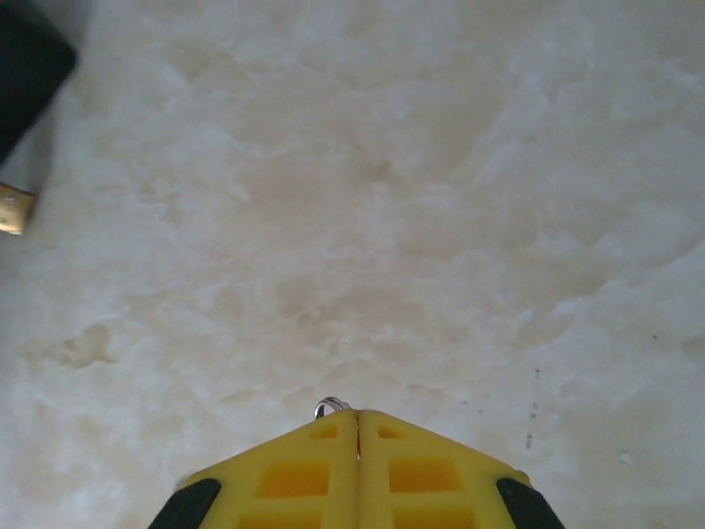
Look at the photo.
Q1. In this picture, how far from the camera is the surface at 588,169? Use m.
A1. I'd estimate 0.206 m.

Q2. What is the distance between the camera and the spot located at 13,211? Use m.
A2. The spot located at 13,211 sits about 0.291 m away.

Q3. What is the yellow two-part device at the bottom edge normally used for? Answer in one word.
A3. Gripping

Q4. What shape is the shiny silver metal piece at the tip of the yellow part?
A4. It is curved like a ring or loop.

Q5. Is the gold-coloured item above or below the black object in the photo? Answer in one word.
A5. Below

